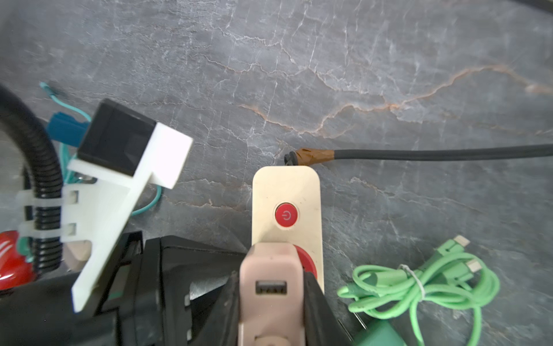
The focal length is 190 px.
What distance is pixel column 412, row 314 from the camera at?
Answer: 0.128 m
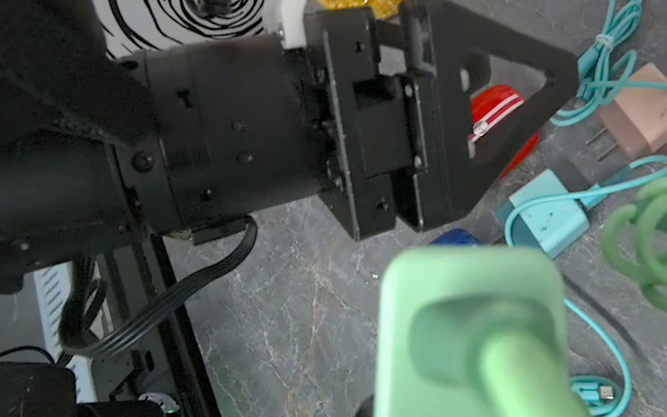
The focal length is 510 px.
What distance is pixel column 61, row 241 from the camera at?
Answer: 0.170 m
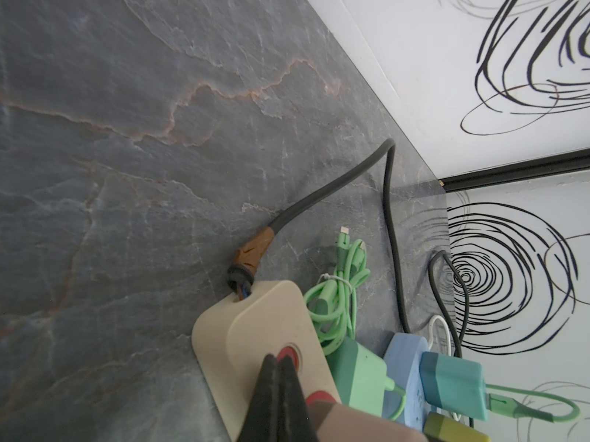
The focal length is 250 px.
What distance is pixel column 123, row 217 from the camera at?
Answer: 0.090 m
